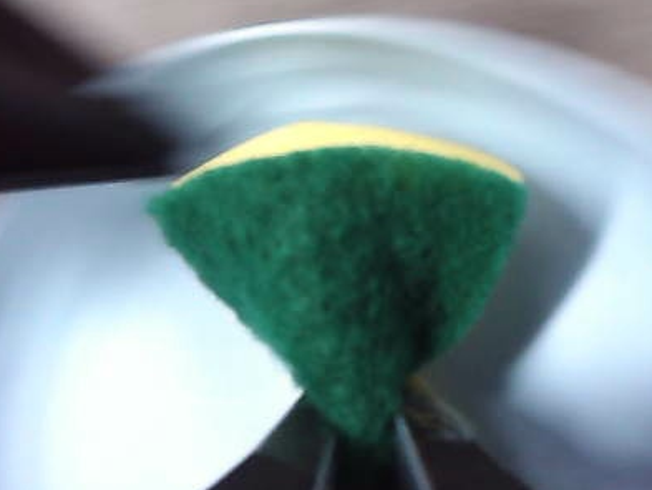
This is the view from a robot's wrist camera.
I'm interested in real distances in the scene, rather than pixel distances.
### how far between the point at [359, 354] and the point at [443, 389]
~13.6 centimeters

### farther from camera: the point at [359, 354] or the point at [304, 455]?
The point at [359, 354] sits farther back.

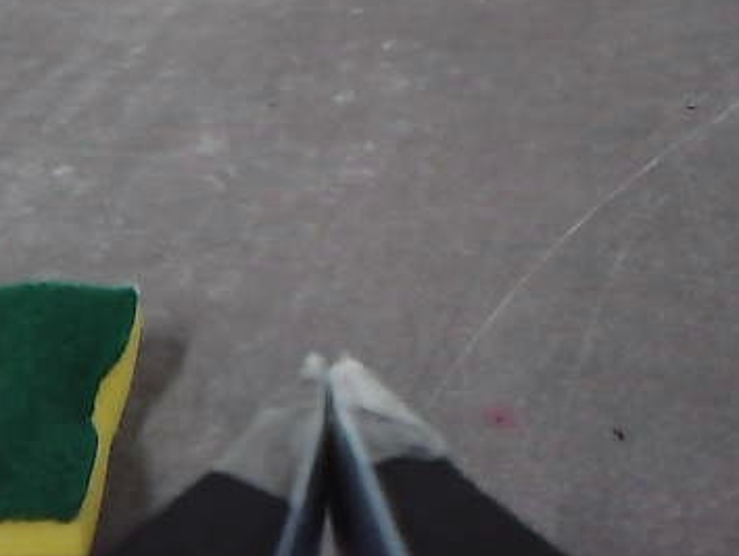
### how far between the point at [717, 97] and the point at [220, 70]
~28.6 centimeters

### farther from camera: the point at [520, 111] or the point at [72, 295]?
The point at [520, 111] sits farther back.

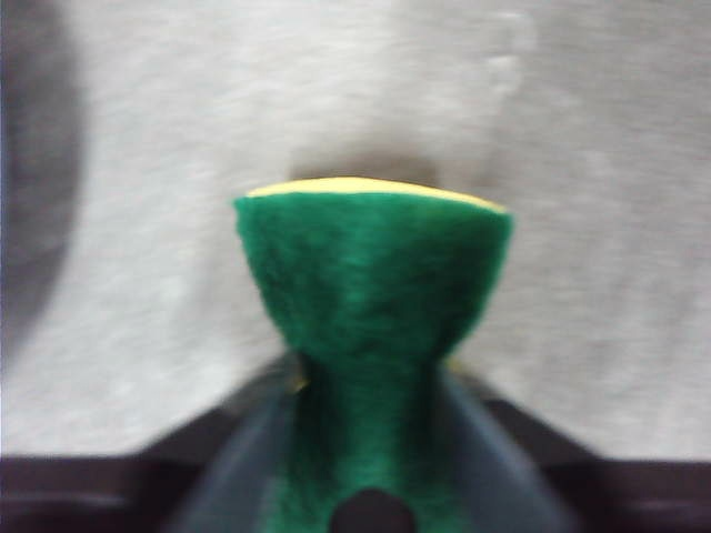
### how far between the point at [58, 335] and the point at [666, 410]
~17.7 centimeters

